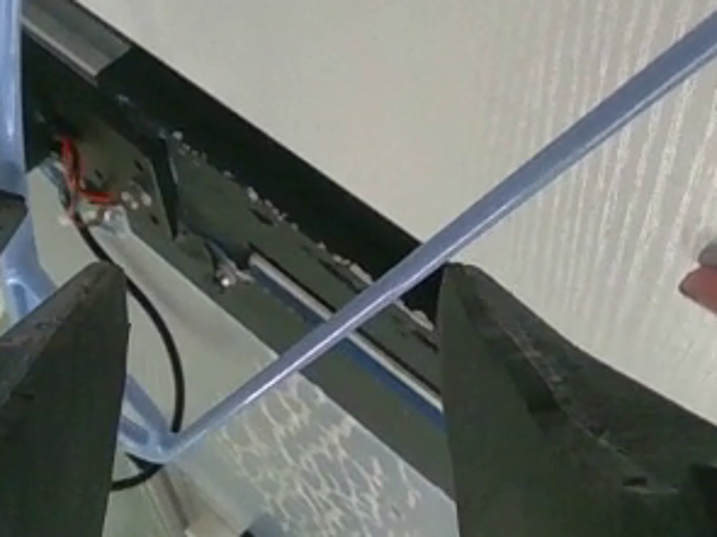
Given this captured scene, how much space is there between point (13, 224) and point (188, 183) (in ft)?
0.641

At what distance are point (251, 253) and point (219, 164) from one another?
0.052 meters

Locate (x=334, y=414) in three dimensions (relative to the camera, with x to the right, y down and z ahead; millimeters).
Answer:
(-12, 67, 500)

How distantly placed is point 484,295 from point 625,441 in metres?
0.043

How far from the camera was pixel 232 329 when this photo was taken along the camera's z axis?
0.528 meters

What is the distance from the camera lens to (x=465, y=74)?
0.852 ft

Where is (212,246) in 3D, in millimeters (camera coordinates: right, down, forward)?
(-65, -10, 463)

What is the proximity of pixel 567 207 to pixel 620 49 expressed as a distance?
0.194 ft

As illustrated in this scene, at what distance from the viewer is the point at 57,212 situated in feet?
1.942

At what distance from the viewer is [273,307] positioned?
454 millimetres

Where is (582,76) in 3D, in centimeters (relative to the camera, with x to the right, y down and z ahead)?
(4.9, -4.3, 23.1)

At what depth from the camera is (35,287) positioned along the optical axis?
26.5 cm

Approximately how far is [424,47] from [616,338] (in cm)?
9.7

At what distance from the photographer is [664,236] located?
0.817 feet

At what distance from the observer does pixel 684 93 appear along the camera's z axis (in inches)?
8.40

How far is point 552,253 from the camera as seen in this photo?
0.287 m

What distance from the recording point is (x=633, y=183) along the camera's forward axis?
24.4cm
